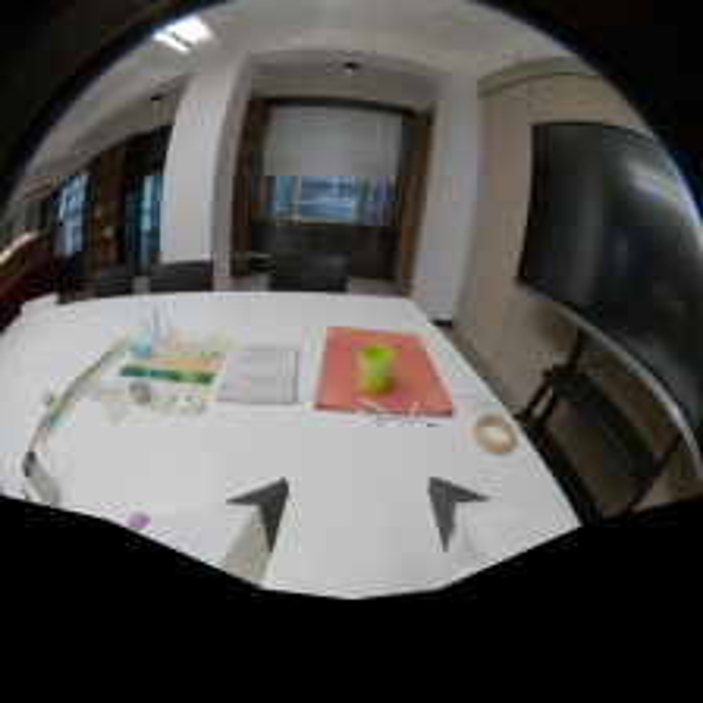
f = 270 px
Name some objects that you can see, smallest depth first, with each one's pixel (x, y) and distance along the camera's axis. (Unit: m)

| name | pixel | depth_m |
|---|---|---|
| sticker sheet | [161, 403] | 0.478 |
| sticker sheet | [196, 406] | 0.491 |
| beige tape roll | [506, 425] | 0.509 |
| green cup | [375, 362] | 0.534 |
| white cable | [381, 415] | 0.537 |
| colorful paper craft | [164, 353] | 0.600 |
| gray book | [255, 371] | 0.602 |
| red folder | [415, 381] | 0.640 |
| black chair | [193, 274] | 1.379 |
| black chair | [287, 271] | 1.617 |

